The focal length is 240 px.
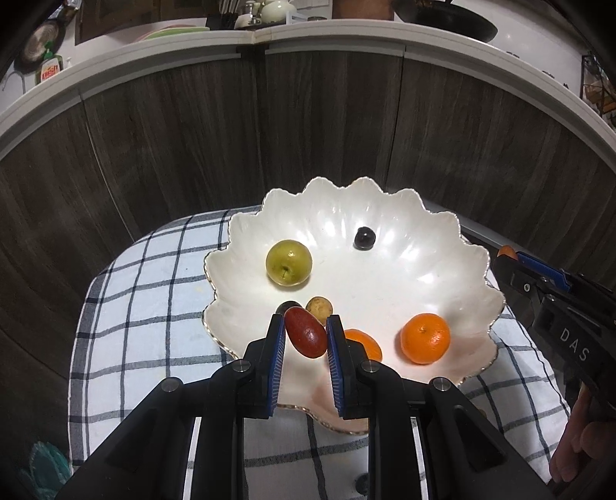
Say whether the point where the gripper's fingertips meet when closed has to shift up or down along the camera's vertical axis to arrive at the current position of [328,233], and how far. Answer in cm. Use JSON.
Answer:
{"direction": "up", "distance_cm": 7.0}

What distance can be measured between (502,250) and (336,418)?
0.548 feet

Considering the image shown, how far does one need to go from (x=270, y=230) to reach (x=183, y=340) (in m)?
0.156

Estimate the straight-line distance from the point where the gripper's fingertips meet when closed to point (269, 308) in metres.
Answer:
0.109

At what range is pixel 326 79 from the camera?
1.345 feet

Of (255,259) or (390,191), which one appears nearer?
(255,259)

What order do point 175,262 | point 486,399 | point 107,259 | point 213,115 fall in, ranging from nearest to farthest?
1. point 486,399
2. point 175,262
3. point 107,259
4. point 213,115

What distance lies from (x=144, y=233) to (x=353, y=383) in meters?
0.531

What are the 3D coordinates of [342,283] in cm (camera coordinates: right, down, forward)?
(4.2, 2.4, 26.0)

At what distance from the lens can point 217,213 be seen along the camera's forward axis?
1.181 ft

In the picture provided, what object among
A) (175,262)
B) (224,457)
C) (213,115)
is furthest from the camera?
(213,115)

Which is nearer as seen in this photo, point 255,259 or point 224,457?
point 224,457

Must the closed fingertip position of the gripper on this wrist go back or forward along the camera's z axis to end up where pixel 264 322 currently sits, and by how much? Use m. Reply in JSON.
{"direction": "forward", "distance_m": 0.087}

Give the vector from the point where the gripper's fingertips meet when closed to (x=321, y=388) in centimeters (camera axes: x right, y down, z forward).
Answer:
(1.4, 6.8, 4.1)

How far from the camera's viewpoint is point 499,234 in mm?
407

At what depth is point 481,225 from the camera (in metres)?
0.428

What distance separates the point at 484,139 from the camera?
0.311 m

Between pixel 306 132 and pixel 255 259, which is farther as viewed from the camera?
pixel 306 132

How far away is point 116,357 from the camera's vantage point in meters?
0.184

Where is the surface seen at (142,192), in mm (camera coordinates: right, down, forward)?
(-338, -145, 394)

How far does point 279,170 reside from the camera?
667mm

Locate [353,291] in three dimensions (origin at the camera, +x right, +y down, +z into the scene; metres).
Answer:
(0.053, 0.033, 0.252)

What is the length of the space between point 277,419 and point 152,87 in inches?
21.91

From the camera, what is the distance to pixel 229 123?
507mm

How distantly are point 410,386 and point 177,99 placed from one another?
56.5 centimetres

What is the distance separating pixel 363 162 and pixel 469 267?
0.382 meters

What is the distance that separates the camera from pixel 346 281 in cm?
26.1
